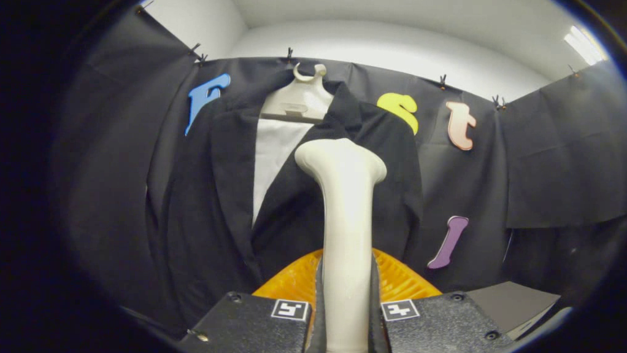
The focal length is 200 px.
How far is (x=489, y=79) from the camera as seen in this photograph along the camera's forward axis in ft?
2.236

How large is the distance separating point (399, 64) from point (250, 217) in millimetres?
1084

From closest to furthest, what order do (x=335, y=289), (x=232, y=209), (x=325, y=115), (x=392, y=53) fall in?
(x=335, y=289) → (x=232, y=209) → (x=325, y=115) → (x=392, y=53)

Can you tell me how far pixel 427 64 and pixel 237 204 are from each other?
117.2 centimetres

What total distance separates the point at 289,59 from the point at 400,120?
2.815ft

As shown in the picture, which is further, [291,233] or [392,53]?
[392,53]

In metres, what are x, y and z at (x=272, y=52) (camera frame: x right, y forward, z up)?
(-0.334, 1.083, 0.960)

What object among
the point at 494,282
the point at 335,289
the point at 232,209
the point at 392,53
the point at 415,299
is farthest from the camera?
the point at 392,53

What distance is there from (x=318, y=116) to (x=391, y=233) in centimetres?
21.9

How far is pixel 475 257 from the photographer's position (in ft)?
2.020

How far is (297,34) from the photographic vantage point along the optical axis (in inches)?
41.94

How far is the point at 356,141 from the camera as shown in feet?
0.888

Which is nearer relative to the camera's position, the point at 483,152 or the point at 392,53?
the point at 483,152

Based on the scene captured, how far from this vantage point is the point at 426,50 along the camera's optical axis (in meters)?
0.816

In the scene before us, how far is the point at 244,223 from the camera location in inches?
9.07

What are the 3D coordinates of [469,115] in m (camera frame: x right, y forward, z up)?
(0.721, 0.677, 0.334)

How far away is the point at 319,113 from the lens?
28.7cm

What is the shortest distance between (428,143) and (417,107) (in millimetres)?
210

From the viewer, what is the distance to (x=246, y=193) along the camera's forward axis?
0.247m

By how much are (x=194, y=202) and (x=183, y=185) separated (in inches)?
1.48

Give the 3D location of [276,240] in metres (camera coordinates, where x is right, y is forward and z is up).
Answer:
(-0.050, 0.235, -0.092)

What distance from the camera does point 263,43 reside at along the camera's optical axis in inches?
44.44
